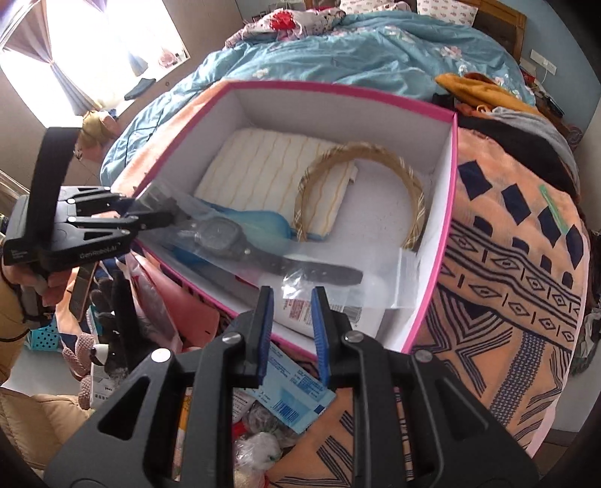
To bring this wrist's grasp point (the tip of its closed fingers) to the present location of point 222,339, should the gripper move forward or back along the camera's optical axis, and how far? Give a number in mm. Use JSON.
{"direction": "back", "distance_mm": 54}

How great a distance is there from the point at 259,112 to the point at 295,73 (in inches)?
14.97

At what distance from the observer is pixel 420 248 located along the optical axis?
0.661 ft

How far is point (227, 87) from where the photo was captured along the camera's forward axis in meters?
0.267

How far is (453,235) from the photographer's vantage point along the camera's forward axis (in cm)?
21.9

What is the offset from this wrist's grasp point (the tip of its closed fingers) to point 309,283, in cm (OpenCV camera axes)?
(1.4, 0.4, 6.3)

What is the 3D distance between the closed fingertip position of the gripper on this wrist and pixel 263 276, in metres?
0.089

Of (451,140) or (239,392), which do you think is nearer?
(451,140)

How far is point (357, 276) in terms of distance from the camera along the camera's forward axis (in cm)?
17.9

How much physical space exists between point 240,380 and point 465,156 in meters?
0.376

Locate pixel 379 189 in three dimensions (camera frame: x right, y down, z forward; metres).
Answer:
(0.105, -0.055, 0.260)

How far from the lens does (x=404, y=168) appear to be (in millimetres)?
225

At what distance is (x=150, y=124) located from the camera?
2.489ft

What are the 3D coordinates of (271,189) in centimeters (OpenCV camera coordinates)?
(-2.4, -5.6, 27.8)

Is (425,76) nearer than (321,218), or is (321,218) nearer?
(321,218)

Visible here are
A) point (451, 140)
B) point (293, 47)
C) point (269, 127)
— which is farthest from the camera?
point (293, 47)

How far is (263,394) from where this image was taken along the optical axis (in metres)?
0.189

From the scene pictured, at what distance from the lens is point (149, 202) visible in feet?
0.697

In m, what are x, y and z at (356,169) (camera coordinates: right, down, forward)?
(0.081, -0.082, 0.271)

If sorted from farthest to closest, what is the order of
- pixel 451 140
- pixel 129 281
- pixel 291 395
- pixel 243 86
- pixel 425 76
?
pixel 425 76 > pixel 243 86 > pixel 129 281 > pixel 291 395 > pixel 451 140

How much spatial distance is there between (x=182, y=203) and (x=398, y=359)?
24.2cm

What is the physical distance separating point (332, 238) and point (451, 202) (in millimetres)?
138

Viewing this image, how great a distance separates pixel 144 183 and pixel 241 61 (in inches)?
34.40

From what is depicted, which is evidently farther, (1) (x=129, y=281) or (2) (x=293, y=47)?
(2) (x=293, y=47)

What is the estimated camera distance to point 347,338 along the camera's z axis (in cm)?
7.6

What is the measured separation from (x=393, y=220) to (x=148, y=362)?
253 millimetres

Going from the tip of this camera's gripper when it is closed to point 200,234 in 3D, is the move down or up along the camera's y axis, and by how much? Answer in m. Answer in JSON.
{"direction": "up", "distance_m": 0.038}
